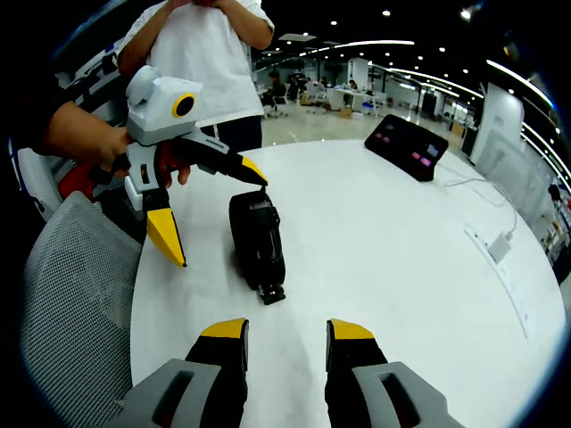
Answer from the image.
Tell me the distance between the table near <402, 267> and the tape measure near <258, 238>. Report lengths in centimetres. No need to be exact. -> The estimated distance from the tape measure near <258, 238> to the table near <402, 267> is 19 cm.
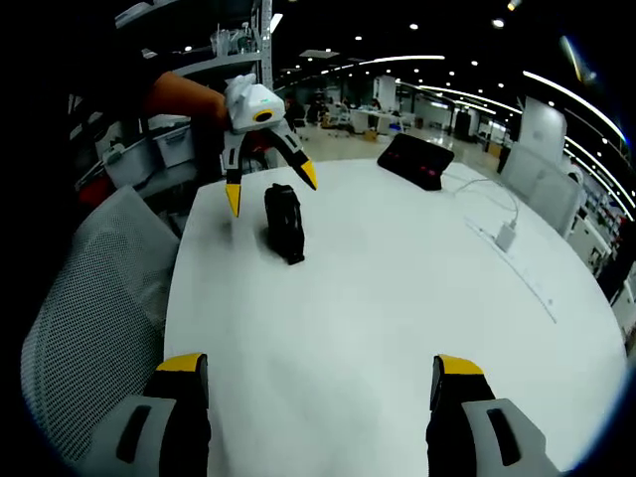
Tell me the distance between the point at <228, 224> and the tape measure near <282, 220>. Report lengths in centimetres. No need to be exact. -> The estimated distance from the tape measure near <282, 220> to the point at <228, 224> is 15 cm.
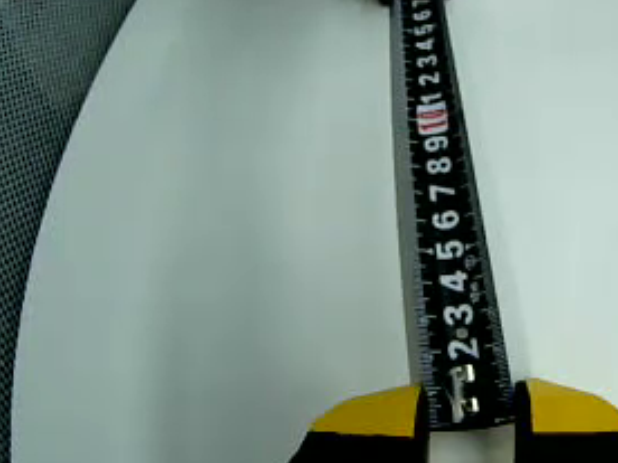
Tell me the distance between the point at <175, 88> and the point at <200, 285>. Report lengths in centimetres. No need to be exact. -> The estimated distance from the point at <200, 285> to the point at <175, 88> is 11 cm.
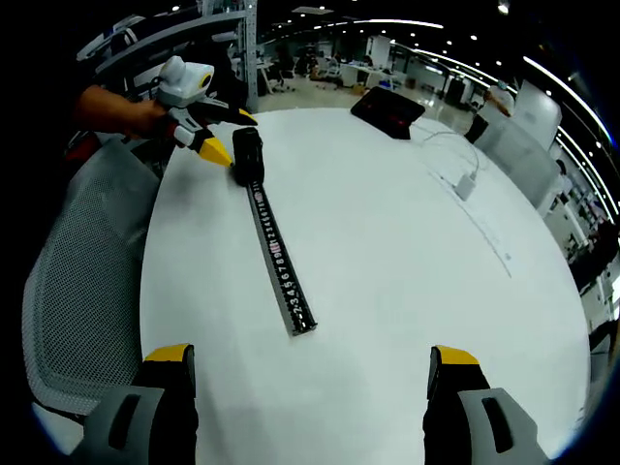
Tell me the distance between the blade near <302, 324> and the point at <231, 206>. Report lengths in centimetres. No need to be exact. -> The estimated distance from the point at <231, 206> to the blade near <302, 324> is 20 cm.
